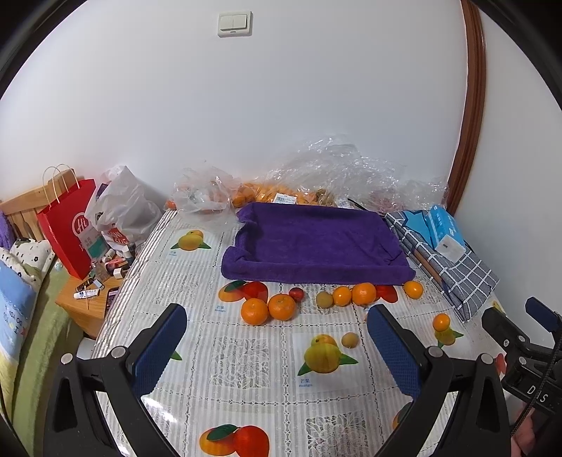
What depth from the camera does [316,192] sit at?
58.2 cm

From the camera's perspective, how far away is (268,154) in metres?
0.58

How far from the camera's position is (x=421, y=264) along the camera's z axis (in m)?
0.41

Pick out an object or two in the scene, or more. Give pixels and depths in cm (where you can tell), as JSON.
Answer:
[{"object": "purple towel-lined tray", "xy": [316, 242], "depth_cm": 46.1}, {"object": "red paper bag", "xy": [66, 225]}, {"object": "small red fruit", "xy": [297, 293], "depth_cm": 33.8}]

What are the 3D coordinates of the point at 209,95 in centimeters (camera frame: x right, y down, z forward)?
(-18.9, -41.3, 47.2)

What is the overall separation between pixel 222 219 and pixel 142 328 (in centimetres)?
31.7

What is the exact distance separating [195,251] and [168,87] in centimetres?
49.0

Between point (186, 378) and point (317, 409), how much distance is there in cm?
17.3

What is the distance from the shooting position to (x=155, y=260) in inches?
15.32

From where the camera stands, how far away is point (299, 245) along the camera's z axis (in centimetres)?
45.0

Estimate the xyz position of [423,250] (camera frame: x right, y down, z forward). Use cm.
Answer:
(32.2, 1.3, 40.0)

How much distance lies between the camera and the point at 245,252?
0.37 meters

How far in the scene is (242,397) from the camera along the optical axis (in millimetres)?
217

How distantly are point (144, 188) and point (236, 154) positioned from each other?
347mm

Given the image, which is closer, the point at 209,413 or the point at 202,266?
the point at 209,413

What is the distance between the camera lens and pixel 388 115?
0.50 meters

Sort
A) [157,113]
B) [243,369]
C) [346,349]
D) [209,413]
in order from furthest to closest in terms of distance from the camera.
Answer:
[157,113] > [346,349] > [243,369] > [209,413]

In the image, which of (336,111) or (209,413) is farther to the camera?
(336,111)
